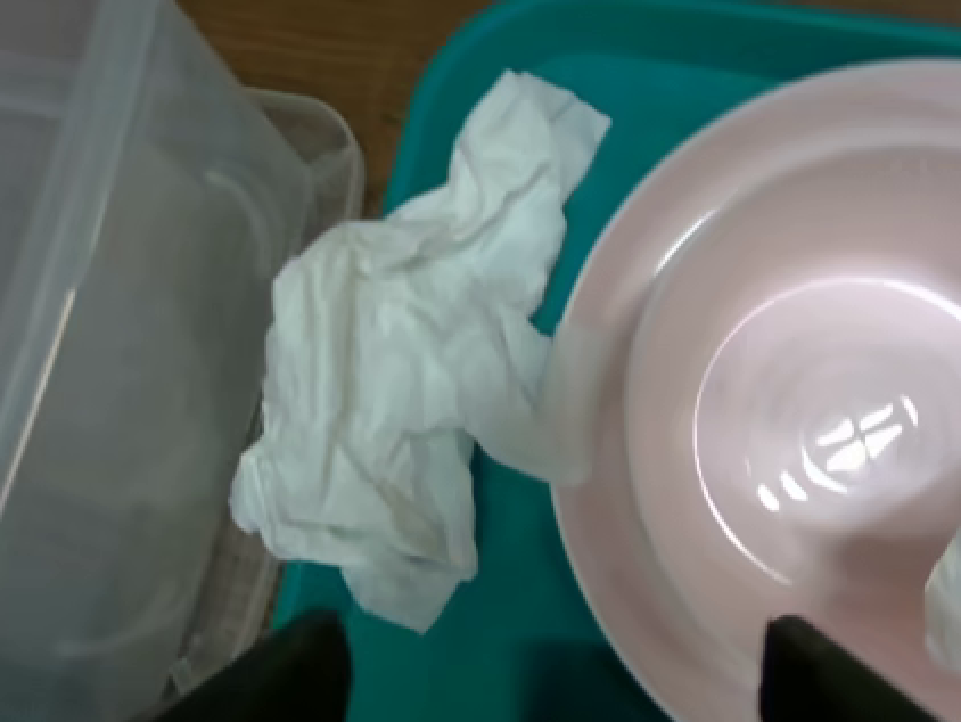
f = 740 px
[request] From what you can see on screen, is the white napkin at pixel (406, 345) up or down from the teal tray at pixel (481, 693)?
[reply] up
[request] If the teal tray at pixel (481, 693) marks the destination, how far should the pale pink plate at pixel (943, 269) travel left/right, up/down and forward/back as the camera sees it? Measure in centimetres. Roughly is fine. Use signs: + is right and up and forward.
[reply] [-12, -11, 1]
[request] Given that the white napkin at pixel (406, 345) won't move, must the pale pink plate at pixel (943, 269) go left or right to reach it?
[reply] left
